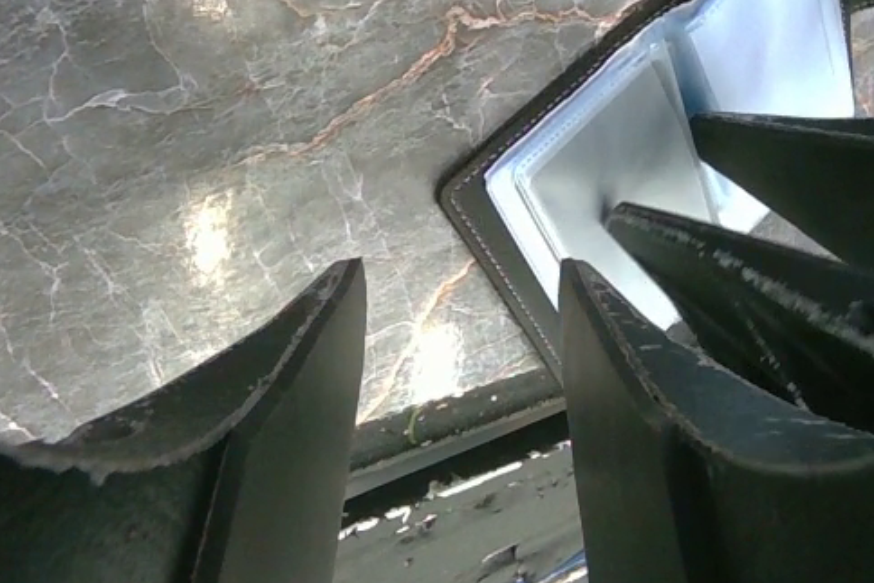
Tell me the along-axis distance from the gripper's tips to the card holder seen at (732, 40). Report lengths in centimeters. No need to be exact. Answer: 10 centimeters.
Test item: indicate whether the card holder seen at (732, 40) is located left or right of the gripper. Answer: Right.
